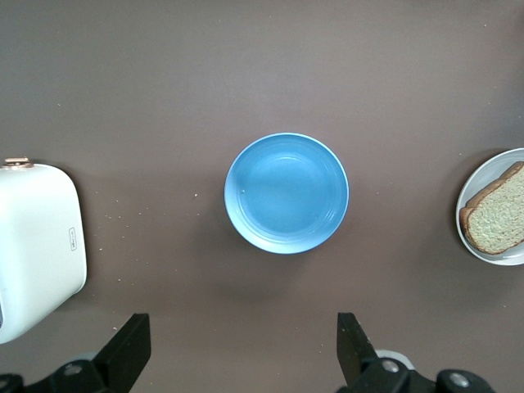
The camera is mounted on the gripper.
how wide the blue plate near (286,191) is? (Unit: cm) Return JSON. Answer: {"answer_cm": 19.8}
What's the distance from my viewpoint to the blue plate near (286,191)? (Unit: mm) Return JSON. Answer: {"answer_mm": 527}
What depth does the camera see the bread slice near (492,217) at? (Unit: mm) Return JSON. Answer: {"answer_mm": 515}
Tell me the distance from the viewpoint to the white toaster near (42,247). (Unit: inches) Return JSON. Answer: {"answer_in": 17.3}
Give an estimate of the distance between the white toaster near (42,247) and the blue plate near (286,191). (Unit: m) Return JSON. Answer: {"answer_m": 0.367}
